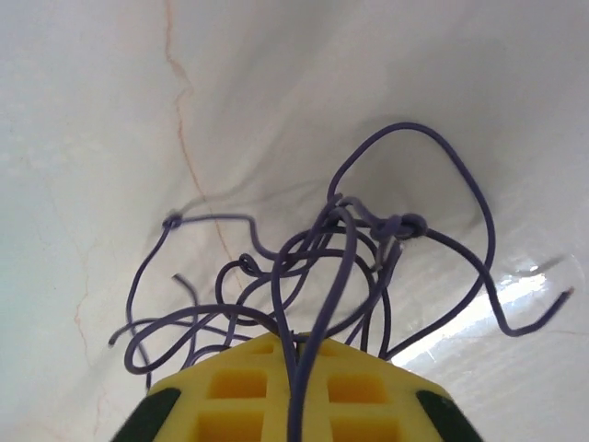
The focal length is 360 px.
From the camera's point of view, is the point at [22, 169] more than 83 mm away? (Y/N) Y.
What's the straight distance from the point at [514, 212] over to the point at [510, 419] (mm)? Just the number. 72
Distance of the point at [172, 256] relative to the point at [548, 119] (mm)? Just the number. 131
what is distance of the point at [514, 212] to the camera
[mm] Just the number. 98
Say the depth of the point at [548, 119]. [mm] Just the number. 89
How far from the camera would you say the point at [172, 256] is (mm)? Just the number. 145
